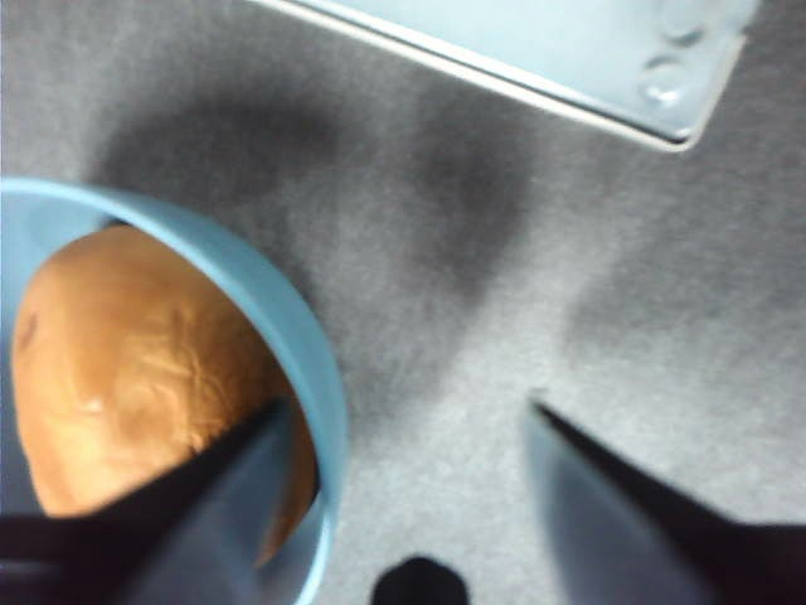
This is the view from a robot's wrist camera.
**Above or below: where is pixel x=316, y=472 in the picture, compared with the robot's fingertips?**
below

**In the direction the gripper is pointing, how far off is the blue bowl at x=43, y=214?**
~0.014 m

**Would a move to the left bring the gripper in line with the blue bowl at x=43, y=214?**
yes

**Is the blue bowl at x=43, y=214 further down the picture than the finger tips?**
no

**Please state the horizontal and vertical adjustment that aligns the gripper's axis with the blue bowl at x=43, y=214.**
0.085 m left; 0.044 m up

